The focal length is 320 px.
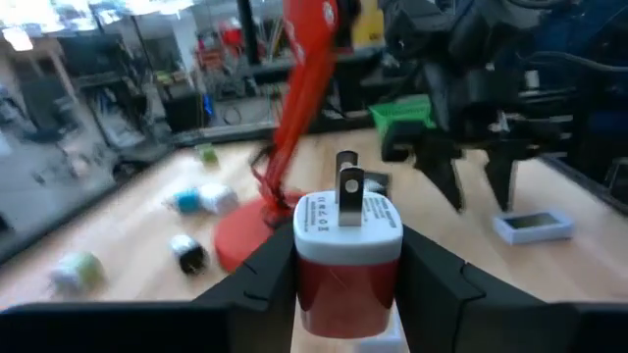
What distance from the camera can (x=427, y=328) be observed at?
0.075 metres

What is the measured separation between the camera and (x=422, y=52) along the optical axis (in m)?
0.396

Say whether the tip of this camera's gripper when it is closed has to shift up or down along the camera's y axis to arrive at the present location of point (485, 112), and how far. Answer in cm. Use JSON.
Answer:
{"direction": "up", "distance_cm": 9.1}

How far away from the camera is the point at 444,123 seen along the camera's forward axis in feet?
1.161

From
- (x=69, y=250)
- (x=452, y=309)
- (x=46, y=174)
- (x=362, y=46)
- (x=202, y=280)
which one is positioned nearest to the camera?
(x=452, y=309)

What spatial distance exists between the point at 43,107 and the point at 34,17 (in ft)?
2.998

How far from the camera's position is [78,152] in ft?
11.511

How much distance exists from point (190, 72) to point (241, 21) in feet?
11.554

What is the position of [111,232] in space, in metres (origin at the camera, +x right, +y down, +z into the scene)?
(-0.299, 0.078, 0.458)

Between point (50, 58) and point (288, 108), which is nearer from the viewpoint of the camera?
point (288, 108)

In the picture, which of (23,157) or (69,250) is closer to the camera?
(69,250)

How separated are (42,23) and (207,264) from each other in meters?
4.359

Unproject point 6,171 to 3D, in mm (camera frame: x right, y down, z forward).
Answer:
(-3086, -81, 3126)

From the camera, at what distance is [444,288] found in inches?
2.60

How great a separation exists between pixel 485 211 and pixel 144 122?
434.3 cm

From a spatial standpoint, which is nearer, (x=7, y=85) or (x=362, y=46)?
(x=362, y=46)

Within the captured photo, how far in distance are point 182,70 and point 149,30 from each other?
558 mm

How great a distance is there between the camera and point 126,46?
12.164 feet

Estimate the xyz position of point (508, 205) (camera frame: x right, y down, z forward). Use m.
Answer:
(0.206, 0.028, 0.338)

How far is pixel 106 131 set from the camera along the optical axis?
3.676m

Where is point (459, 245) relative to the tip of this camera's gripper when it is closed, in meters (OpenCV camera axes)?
(0.137, 0.050, 0.217)

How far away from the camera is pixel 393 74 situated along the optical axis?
966 millimetres

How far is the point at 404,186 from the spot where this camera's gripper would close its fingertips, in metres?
0.375

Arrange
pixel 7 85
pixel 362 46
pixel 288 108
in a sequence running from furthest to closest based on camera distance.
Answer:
pixel 7 85, pixel 362 46, pixel 288 108

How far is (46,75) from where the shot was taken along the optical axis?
327.2 centimetres

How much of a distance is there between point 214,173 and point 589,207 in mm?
587

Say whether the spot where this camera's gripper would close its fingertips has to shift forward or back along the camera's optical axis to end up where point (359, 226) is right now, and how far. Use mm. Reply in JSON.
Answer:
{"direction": "back", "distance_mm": 24}
